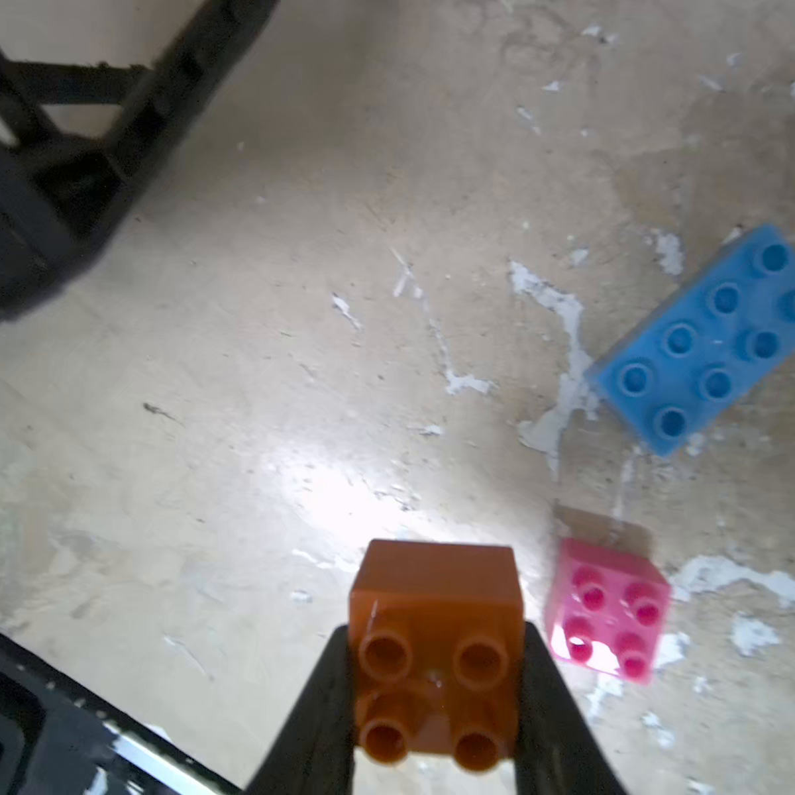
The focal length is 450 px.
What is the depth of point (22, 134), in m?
0.067
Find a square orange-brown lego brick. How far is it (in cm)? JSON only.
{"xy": [436, 597], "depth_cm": 7.9}
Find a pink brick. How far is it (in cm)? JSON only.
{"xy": [608, 597], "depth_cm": 13.8}
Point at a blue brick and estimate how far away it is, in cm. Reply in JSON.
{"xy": [709, 343], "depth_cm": 13.3}
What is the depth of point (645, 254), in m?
0.151
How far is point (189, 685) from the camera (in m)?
0.188
